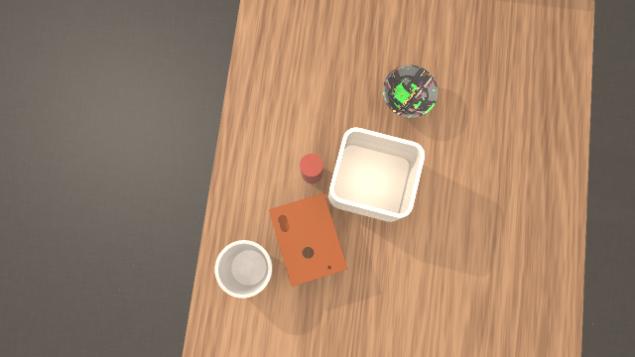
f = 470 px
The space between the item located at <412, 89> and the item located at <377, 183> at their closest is 1.9 in.
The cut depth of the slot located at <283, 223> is 0.3 in.
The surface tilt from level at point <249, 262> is 0 deg.
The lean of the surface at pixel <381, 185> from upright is 90 deg.
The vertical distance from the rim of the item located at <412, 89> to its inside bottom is 1.4 in.
